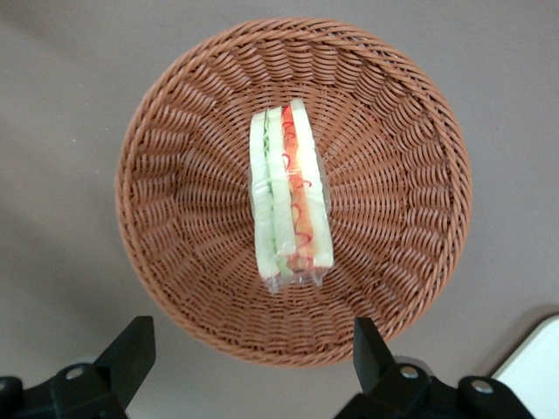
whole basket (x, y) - 183,288
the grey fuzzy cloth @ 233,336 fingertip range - no grey fuzzy cloth visible
